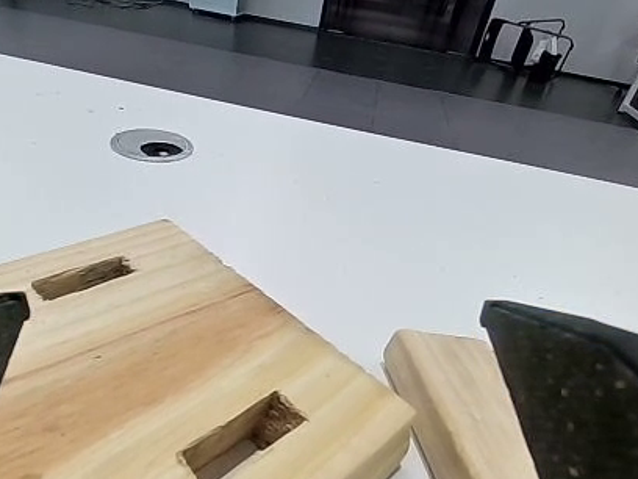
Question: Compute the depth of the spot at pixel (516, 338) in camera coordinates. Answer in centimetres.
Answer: Roughly 9.0 cm.

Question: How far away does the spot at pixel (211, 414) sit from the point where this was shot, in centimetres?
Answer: Roughly 12.4 cm.

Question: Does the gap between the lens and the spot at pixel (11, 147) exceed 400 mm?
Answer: No.

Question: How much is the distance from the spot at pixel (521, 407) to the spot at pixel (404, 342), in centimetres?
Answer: Roughly 9.3 cm.

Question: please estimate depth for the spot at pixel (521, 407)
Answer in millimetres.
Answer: Roughly 87 mm.

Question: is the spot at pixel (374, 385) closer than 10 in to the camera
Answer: Yes.

